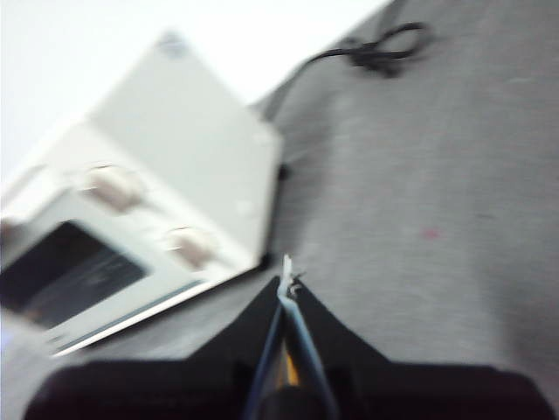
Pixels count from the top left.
The surface at (x=217, y=131) is at a depth of 14.9 inches.
In this image, the depth of the surface at (x=254, y=341) is roughly 3.4 inches.
The distance separating the surface at (x=253, y=190) and the surface at (x=254, y=341) is roughly 12.1 inches.
